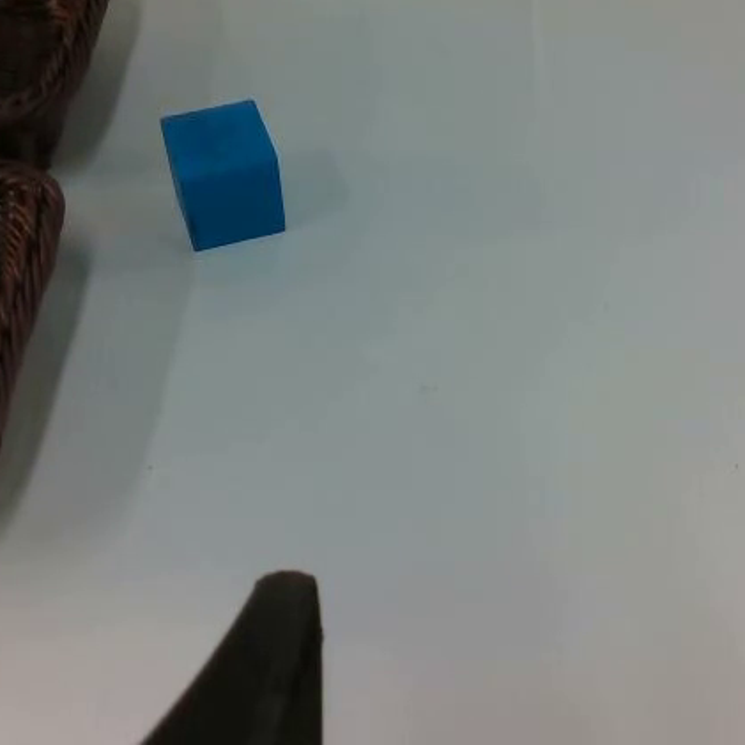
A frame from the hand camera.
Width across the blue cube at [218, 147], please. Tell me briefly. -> Width-wise, the blue cube at [218, 147] comes in at 4.9 cm.
